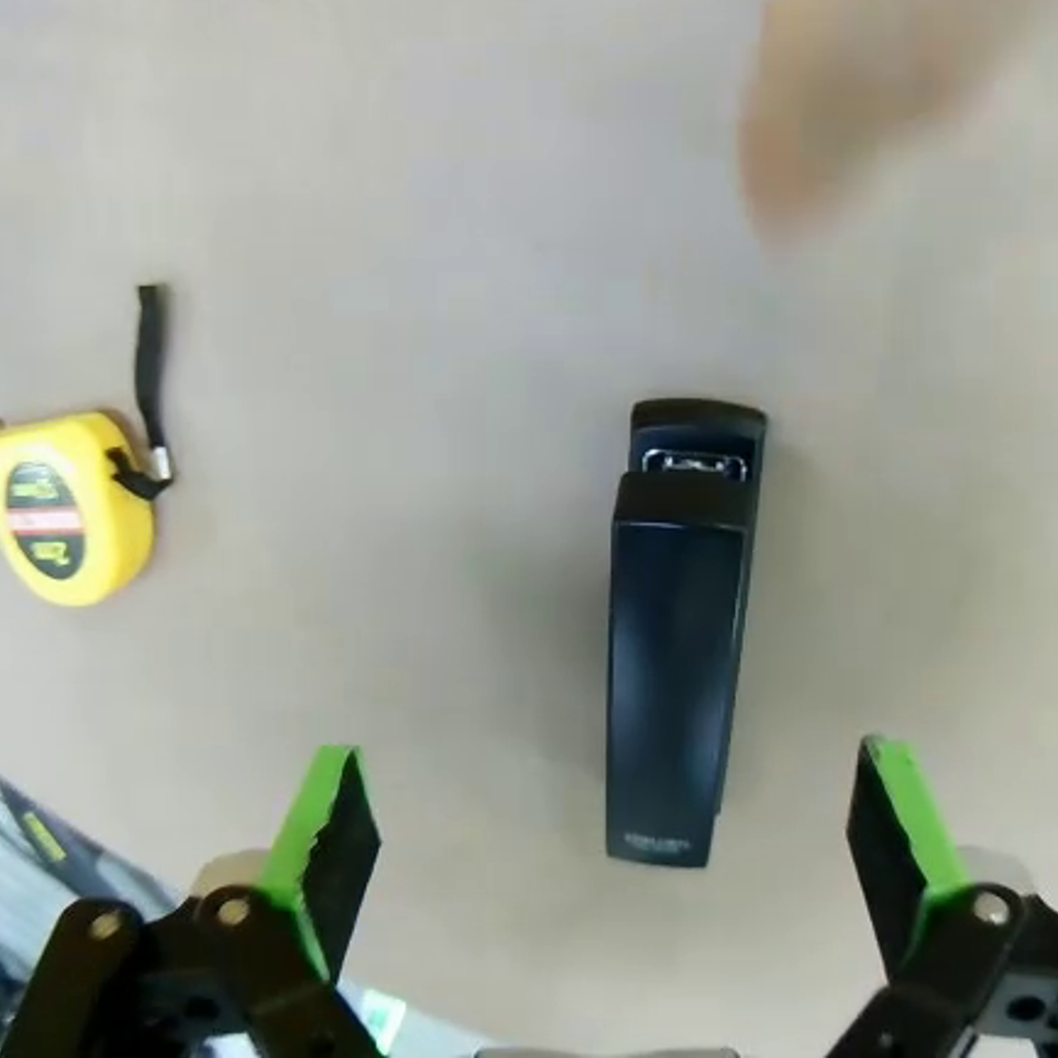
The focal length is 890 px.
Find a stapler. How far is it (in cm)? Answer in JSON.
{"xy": [687, 497], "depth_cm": 17.5}
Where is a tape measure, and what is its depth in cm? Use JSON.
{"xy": [69, 497], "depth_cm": 22.9}
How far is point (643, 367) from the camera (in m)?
0.214
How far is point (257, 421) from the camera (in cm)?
23.5
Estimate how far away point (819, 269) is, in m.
0.200
